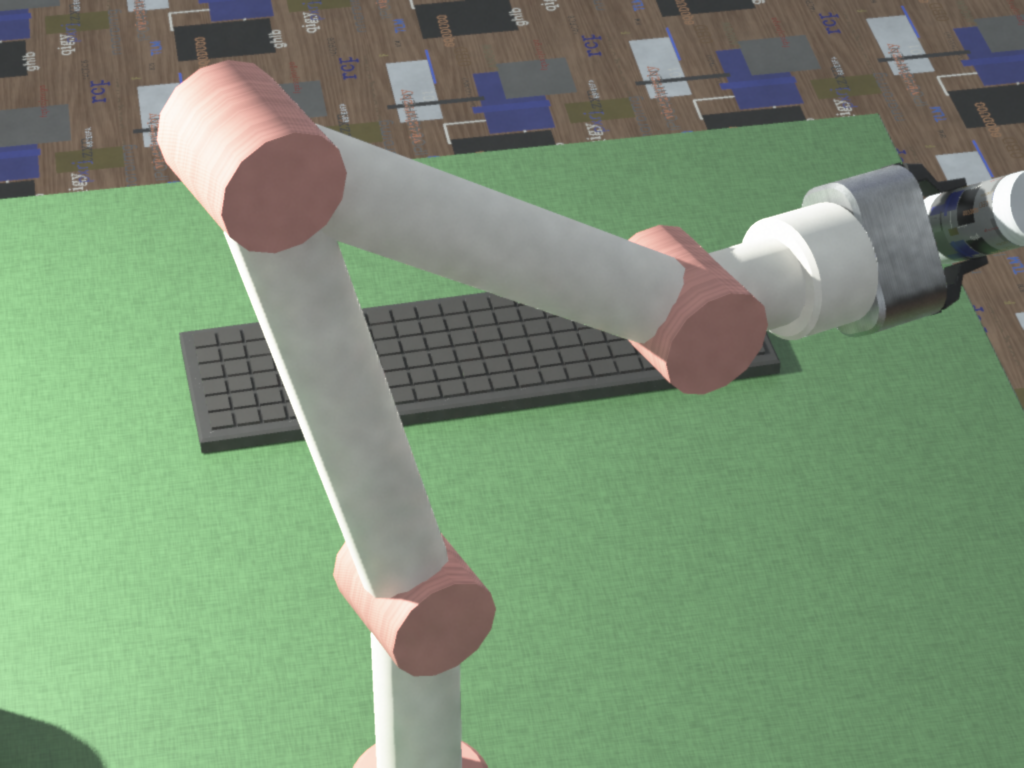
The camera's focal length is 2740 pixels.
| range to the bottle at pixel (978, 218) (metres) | 1.62 |
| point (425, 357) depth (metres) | 2.04 |
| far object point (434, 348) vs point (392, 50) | point (392, 50) |
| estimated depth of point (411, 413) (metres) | 2.00 |
